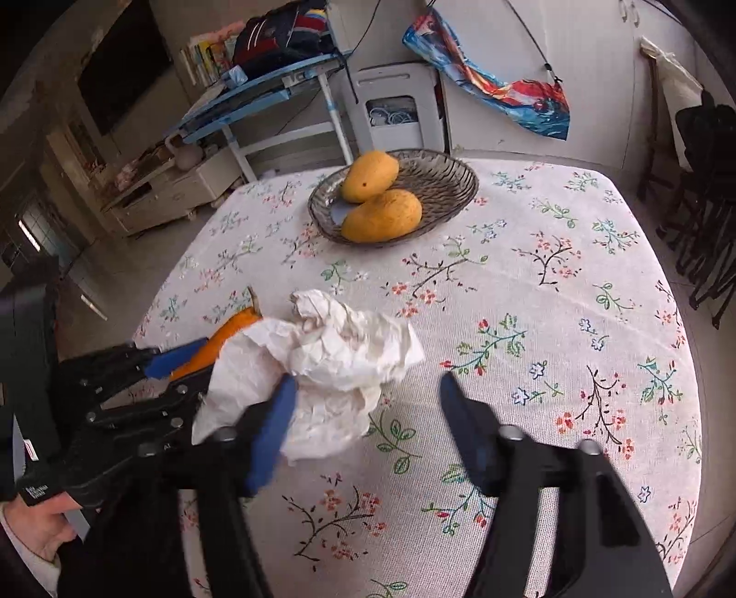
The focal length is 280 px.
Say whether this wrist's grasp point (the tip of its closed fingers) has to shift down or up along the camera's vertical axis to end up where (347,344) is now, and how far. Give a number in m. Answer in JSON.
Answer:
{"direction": "up", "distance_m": 0.020}

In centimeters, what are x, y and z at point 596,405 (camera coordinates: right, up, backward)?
(12.4, -5.2, -11.0)

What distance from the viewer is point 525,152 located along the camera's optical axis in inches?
34.73

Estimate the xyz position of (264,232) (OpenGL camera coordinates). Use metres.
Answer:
(-0.109, 0.080, -0.277)

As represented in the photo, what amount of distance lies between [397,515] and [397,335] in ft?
0.299

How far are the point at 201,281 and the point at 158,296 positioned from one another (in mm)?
77

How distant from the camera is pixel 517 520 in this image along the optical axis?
0.041 m

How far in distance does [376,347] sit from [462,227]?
136 millimetres

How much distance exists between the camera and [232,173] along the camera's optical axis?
4.277 ft

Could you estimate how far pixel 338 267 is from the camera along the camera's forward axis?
21.9cm

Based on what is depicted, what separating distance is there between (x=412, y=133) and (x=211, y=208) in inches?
49.10

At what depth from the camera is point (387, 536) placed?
10.4 centimetres

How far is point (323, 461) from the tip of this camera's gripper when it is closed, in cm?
5.3

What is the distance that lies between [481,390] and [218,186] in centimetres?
156.6

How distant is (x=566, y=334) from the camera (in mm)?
140

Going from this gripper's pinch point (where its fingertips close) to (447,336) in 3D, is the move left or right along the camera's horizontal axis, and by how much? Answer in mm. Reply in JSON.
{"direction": "right", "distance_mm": 46}

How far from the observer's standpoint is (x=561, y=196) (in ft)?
0.674

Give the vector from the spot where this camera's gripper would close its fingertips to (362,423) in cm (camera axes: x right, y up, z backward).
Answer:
(-0.4, -1.9, 0.0)

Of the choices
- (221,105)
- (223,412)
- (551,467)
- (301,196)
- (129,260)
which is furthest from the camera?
(129,260)

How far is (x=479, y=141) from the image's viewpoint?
3.010ft

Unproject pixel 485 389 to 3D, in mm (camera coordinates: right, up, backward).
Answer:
(63, -43, -138)

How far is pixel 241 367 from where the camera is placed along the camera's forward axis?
11.3 cm

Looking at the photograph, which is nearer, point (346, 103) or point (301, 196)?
point (301, 196)

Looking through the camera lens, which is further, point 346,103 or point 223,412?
point 346,103

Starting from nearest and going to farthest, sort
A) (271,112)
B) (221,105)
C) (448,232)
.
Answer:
1. (448,232)
2. (221,105)
3. (271,112)

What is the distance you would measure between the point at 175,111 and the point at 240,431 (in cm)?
205.5
